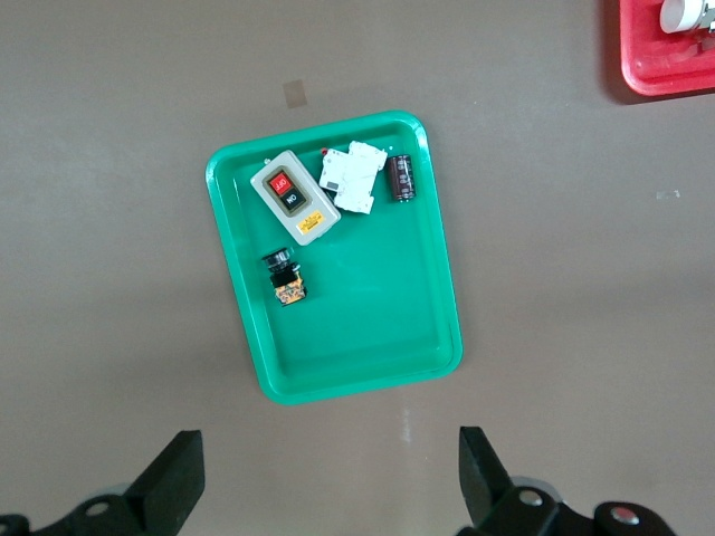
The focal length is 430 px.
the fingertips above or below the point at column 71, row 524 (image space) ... Above.
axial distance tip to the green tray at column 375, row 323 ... 40cm.
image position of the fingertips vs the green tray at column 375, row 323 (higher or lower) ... Lower.
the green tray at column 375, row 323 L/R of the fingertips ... Right.
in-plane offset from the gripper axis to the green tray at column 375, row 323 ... Right: 3cm, down: 4cm.
